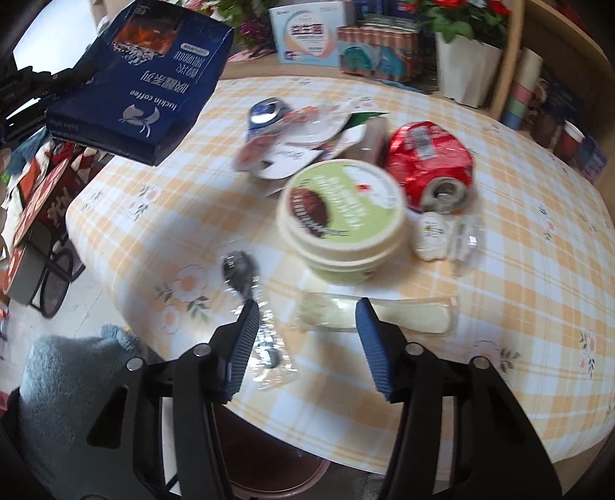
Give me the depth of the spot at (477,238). 19.3cm
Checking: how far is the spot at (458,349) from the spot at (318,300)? 12.3cm
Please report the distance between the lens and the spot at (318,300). 18.2cm
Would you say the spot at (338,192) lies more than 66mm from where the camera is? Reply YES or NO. YES
